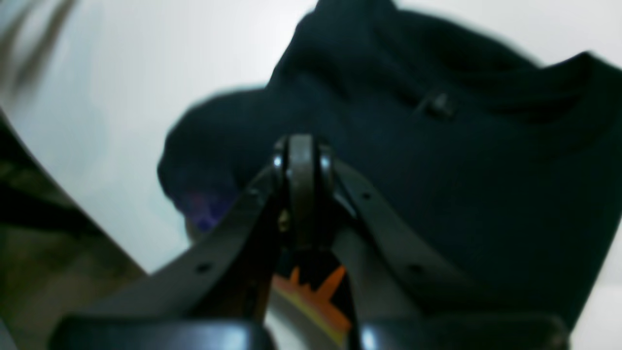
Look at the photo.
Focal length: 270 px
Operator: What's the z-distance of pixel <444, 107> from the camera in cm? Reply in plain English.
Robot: Estimated at 18.1 cm.
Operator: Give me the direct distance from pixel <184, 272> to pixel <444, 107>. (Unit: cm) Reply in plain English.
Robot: approx 18.5 cm
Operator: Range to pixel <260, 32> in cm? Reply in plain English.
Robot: That's 23.3 cm.
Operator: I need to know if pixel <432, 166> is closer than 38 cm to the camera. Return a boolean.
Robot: True
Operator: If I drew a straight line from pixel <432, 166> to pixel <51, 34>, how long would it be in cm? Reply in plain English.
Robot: Around 37.8 cm.
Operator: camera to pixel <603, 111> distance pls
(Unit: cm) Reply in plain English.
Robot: Around 17.2 cm.
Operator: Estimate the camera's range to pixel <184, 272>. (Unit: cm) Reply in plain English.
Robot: 5.5 cm or so.
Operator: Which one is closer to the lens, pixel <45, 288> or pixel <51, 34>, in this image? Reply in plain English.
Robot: Pixel <51, 34> is in front.
